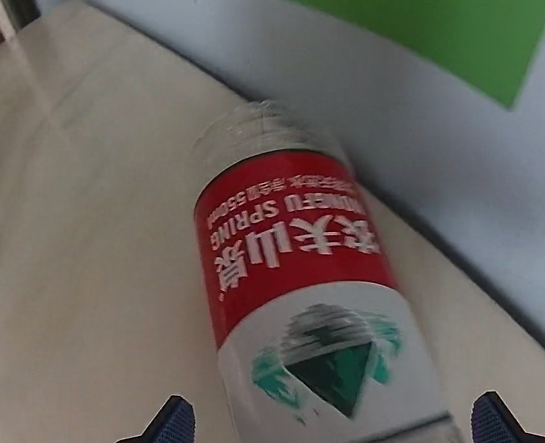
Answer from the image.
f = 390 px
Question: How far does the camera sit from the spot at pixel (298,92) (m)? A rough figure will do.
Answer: 0.22

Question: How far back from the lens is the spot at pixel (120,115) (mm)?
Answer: 242

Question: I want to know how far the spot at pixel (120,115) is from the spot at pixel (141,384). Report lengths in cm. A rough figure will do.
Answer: 18

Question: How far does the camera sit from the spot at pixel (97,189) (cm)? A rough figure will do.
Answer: 20

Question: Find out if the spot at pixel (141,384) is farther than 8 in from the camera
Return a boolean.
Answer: False

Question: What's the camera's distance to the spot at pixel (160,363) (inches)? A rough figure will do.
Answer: 6

